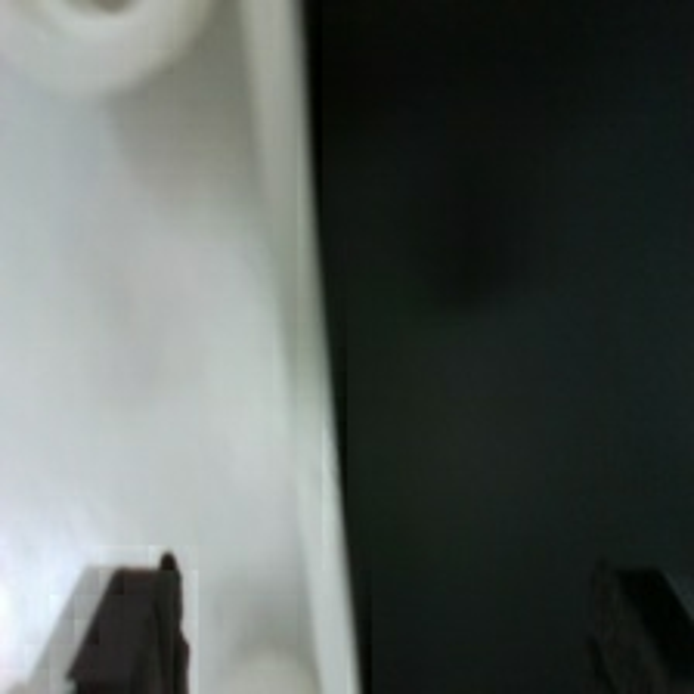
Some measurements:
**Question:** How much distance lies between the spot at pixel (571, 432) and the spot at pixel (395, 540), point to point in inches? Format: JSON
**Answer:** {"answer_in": 2.0}

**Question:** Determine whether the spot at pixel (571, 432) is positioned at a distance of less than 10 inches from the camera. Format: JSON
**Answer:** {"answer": true}

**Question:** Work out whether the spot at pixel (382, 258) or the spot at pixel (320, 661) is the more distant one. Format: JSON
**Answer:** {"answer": "spot at pixel (320, 661)"}

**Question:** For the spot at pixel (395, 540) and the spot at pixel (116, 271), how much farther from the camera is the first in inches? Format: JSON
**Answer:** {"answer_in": 0.9}

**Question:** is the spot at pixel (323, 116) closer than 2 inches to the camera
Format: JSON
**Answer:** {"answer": false}

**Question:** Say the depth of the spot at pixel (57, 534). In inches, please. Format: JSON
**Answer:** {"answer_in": 4.8}

